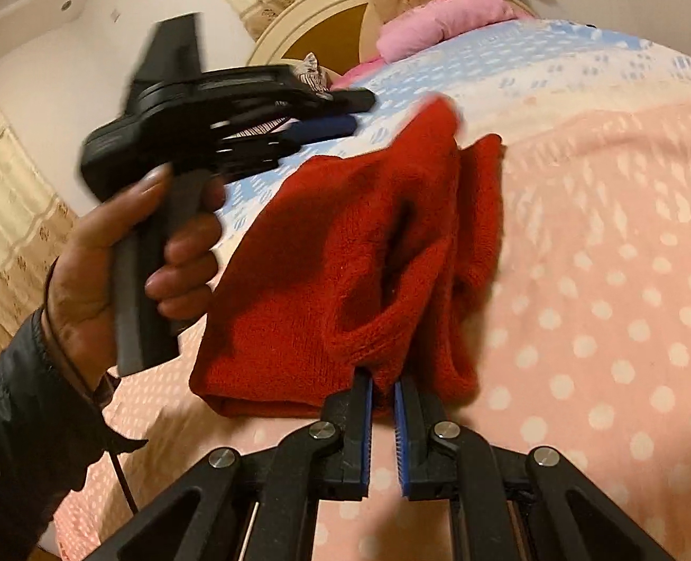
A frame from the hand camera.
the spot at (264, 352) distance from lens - 0.156 m
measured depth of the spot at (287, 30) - 1.344 m
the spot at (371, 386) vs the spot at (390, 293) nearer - the spot at (371, 386)
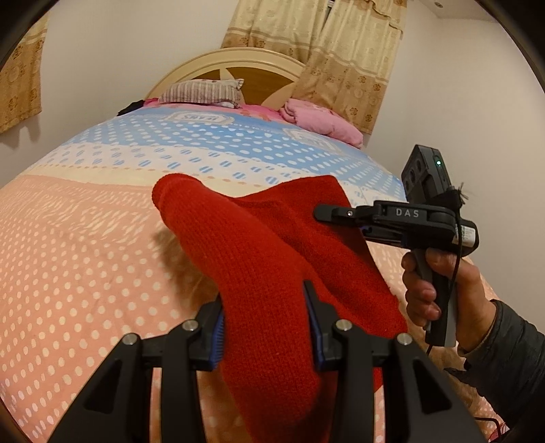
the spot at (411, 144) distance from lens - 1.657 m
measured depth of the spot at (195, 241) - 0.121 m
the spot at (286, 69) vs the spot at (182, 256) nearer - the spot at (182, 256)
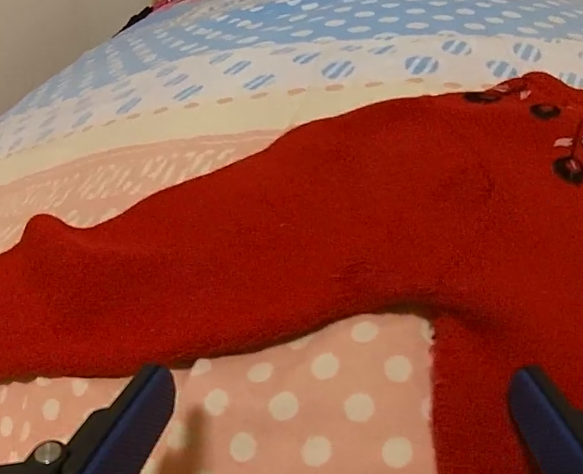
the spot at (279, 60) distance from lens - 0.377 m
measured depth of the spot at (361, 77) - 0.313 m
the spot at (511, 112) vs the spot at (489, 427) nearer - the spot at (489, 427)
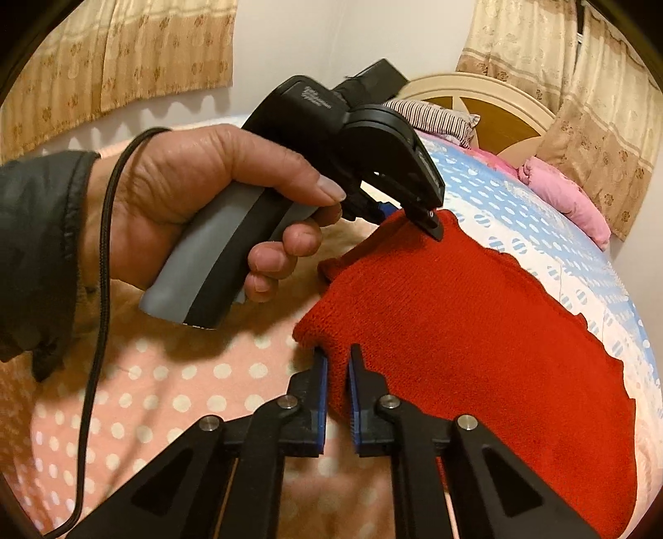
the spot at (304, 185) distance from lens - 0.111 m
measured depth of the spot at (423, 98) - 1.303 m
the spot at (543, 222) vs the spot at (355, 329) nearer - the spot at (355, 329)
